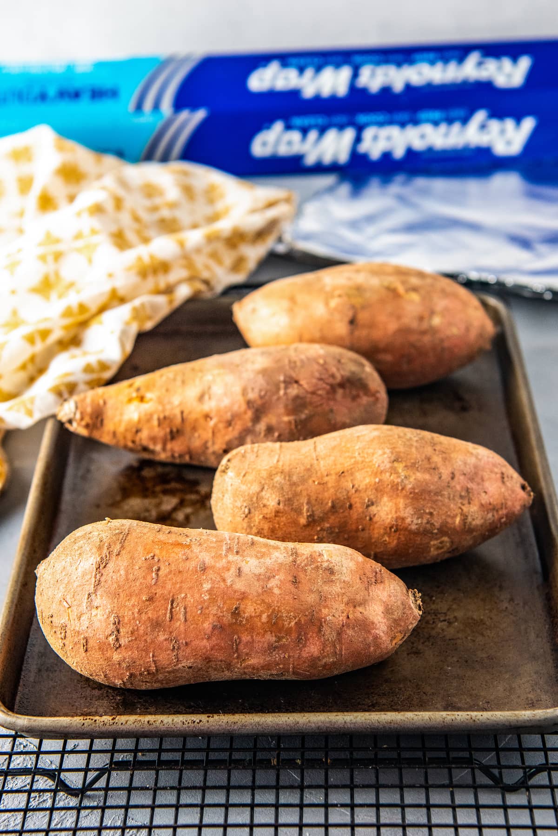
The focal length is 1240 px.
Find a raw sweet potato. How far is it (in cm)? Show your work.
Pixel: (216, 607)
Edge pixels: (35, 597), (416, 617)
Size in pixels = √((416 − 35)² + (617 − 597)²) = 382 px
Real size ≈ 16.0 cm
Depth = focal length × real size / size in pixels = 1240 × 16.0 / 382 = 51.9 cm
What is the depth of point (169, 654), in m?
0.514
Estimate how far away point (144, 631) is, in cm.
51.4
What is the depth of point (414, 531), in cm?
56.5
